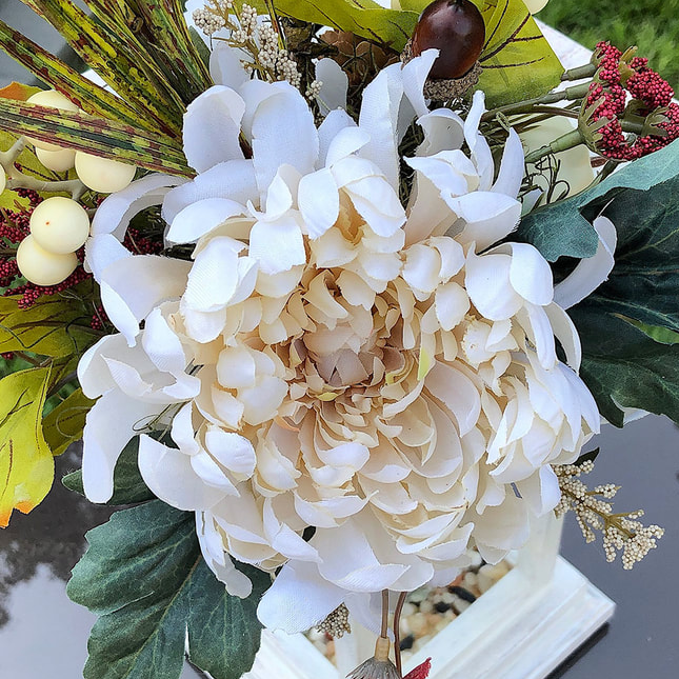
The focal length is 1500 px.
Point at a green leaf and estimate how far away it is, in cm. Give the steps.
Position in the image: (158, 608)
Edge pixels: (121, 510), (178, 677)
Size in the image = sqrt((178 - 121)^2 + (677 - 510)^2) = 176 px
True size ≈ 5.6 cm
Distance = focal length * true size / size in the image = 1500 * 5.6 / 176 = 47.7 cm
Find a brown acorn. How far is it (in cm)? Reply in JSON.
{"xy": [450, 36], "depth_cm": 41.1}
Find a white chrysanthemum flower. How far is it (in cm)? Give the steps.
Position in the image: (339, 346)
Edge pixels: (264, 82), (404, 588)
Size in the image = sqrt((404 - 264)^2 + (588 - 82)^2) = 525 px
True size ≈ 14.6 cm
Distance = focal length * true size / size in the image = 1500 * 14.6 / 525 = 41.7 cm
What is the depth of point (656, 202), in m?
0.439
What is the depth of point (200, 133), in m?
0.406
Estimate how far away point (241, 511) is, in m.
0.427
